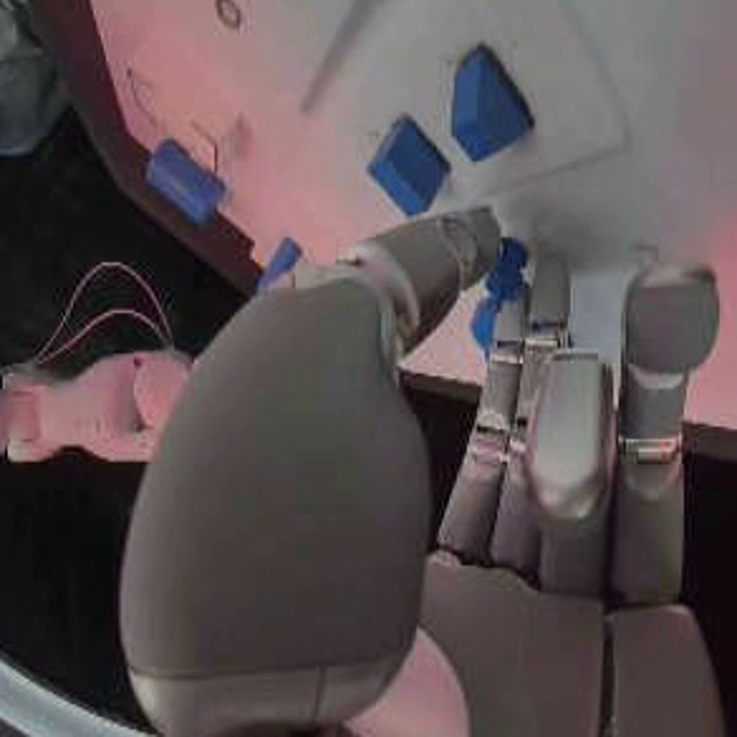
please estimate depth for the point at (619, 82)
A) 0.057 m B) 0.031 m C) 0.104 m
A
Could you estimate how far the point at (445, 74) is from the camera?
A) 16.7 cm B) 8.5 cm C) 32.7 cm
B
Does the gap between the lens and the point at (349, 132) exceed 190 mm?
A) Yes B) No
B
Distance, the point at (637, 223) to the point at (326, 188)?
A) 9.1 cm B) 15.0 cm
B
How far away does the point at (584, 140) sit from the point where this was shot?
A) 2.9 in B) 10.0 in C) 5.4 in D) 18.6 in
A
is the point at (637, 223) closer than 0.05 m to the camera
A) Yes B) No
B
